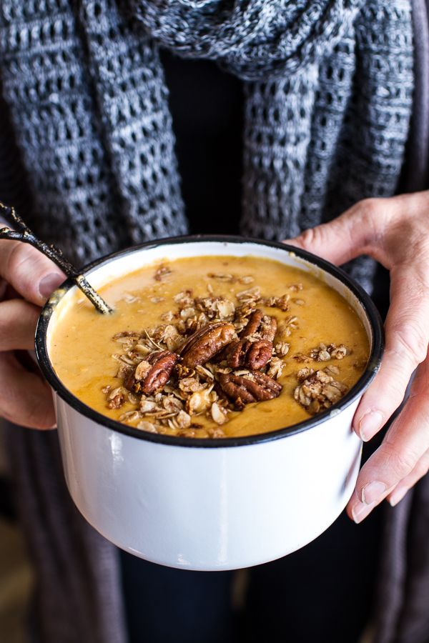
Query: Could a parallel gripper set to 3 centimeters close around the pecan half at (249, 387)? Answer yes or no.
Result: Yes
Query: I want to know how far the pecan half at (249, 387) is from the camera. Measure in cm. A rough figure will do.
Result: 44
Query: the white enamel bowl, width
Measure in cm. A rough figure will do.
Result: 14
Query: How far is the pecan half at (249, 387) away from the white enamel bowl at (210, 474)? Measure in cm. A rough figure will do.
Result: 5
